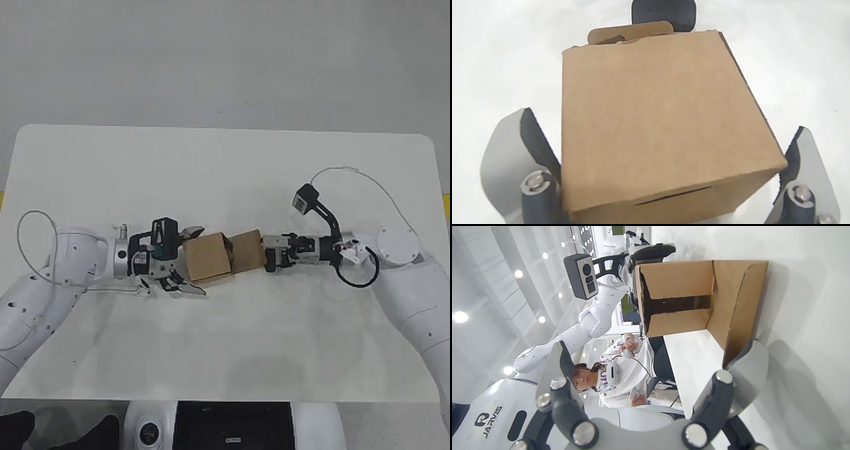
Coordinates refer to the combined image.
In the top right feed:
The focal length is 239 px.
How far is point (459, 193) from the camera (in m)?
0.154
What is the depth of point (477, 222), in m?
0.145
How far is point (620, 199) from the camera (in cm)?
7.8
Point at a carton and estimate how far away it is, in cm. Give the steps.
Pixel: (661, 119)
Endpoints: (561, 150), (766, 120)
Apparent size = sqrt((766 - 561)**2 + (150 - 120)**2) = 207 px
Real size ~ 8.0 cm
Distance = focal length * real size / apparent size = 239 * 8.0 / 207 = 9.2 cm
